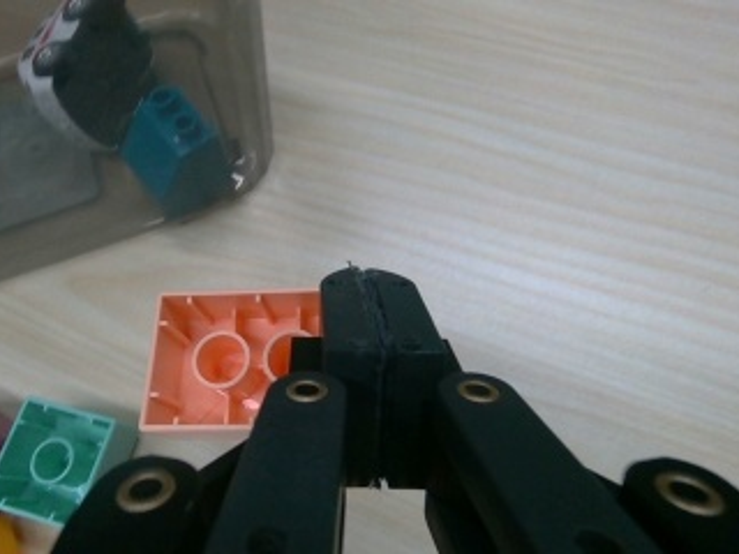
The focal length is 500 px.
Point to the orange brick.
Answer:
(229, 356)

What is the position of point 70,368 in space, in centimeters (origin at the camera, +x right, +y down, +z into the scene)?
(-11.0, 3.4, 17.4)

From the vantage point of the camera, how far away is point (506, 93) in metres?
0.23

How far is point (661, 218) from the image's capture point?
0.680ft

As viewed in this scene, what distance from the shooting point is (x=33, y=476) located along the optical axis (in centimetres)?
14.6

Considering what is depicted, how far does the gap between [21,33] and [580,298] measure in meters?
0.30

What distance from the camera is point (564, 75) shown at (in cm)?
23.8

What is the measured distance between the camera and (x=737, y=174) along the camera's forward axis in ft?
0.71

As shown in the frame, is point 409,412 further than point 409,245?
No

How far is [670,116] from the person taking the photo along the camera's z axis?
0.23 m

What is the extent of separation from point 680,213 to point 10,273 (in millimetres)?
267

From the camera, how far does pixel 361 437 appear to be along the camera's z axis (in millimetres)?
82

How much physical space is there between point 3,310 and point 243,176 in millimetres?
108

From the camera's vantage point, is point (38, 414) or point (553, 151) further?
point (553, 151)

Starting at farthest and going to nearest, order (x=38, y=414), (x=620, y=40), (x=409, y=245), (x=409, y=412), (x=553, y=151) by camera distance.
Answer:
(x=620, y=40) → (x=553, y=151) → (x=409, y=245) → (x=38, y=414) → (x=409, y=412)

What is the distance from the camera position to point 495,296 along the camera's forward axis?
7.53 inches

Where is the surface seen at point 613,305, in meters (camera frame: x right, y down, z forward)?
(0.088, 0.011, 0.191)

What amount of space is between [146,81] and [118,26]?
2.7 centimetres
